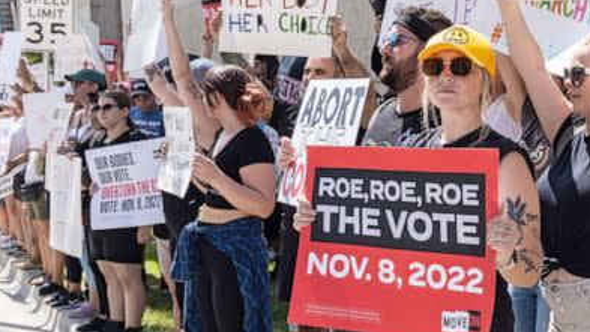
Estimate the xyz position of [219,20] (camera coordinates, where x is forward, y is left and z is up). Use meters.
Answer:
(6.03, 0.47, 0.90)

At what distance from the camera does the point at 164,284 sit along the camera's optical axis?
8.87 m

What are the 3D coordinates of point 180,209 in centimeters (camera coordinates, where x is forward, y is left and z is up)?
(545, 64, -24)

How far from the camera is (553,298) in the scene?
3.30 m

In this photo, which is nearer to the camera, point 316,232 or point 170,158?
point 316,232

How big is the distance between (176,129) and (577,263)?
242 cm

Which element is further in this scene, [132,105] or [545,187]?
[132,105]

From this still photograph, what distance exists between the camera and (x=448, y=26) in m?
3.72

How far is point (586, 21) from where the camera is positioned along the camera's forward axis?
4.23 m

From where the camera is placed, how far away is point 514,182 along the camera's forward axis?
295cm

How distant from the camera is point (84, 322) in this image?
7.84 metres

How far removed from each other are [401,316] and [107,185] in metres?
3.89

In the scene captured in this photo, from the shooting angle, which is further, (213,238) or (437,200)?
(213,238)

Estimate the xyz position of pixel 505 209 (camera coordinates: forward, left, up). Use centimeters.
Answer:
(293, -62, -13)

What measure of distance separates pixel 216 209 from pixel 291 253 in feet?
1.46

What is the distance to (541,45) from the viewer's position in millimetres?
4427

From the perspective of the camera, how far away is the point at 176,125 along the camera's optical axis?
16.5 feet

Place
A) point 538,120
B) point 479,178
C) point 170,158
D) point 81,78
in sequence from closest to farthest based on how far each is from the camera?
1. point 479,178
2. point 538,120
3. point 170,158
4. point 81,78

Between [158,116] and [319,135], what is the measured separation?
380 centimetres

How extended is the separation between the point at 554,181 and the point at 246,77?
1796mm

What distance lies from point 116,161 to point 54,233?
144cm

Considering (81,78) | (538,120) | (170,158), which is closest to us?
(538,120)

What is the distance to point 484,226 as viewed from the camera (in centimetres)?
302
